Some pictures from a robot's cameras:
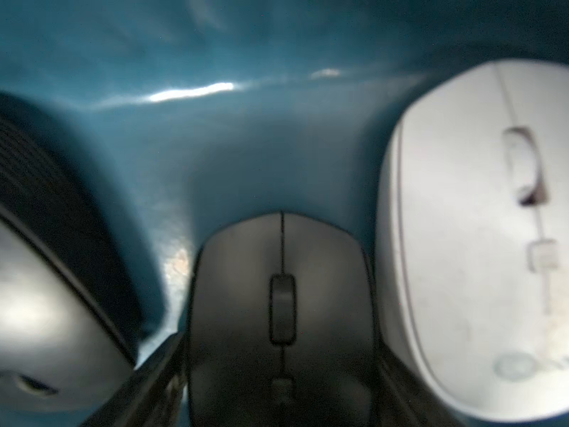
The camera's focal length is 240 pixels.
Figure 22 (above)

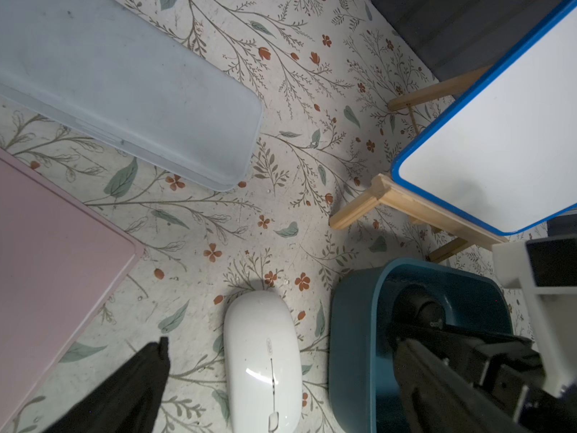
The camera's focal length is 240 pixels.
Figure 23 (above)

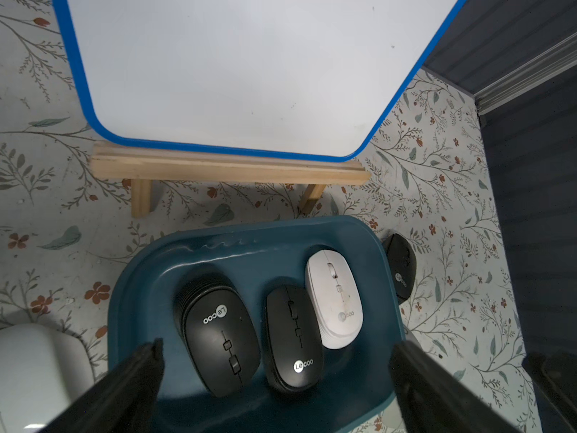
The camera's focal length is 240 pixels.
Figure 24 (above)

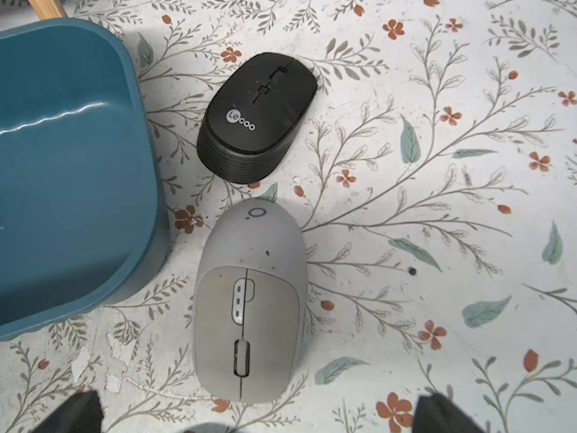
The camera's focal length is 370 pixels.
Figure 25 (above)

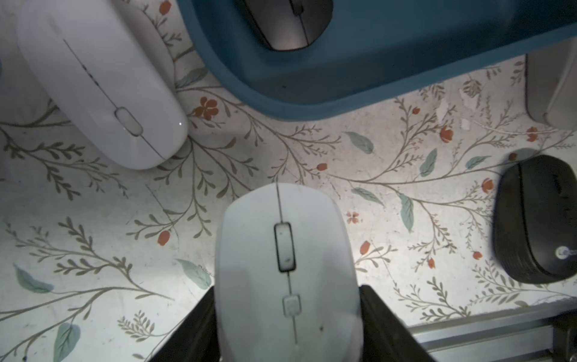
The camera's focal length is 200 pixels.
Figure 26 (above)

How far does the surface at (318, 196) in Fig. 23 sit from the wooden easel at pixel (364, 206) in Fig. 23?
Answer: 5 centimetres.
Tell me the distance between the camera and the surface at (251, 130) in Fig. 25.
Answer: 23 centimetres.
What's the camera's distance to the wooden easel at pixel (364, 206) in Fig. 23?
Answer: 24 centimetres.
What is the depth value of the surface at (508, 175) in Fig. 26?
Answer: 17 centimetres.
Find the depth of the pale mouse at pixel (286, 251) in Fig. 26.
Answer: 8 centimetres.
